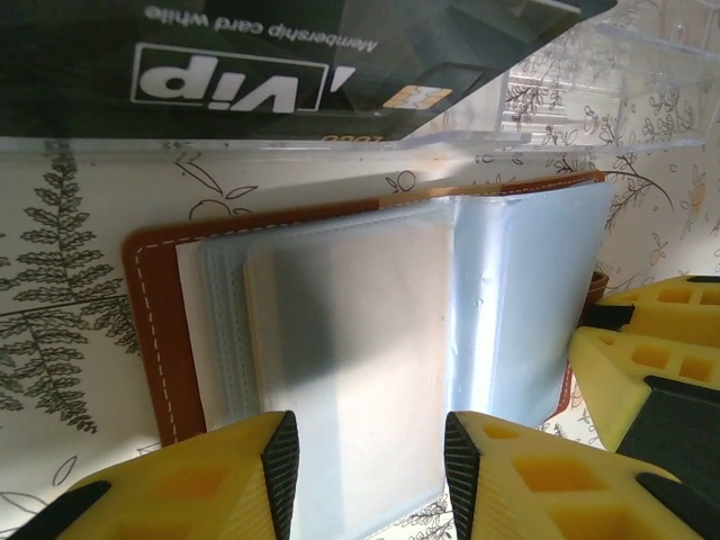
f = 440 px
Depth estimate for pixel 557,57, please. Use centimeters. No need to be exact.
about 14 cm
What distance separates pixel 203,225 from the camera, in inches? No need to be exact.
about 4 in
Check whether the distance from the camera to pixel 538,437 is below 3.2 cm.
no
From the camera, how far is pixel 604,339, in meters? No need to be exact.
about 0.15 m
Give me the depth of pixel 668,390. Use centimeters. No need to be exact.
about 12 cm
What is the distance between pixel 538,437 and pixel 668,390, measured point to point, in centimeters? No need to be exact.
about 7 cm
